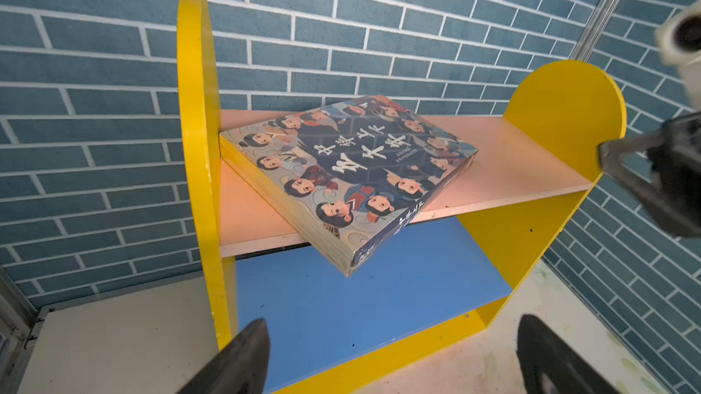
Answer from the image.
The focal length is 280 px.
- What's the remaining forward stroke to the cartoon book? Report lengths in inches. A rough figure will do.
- 7 in
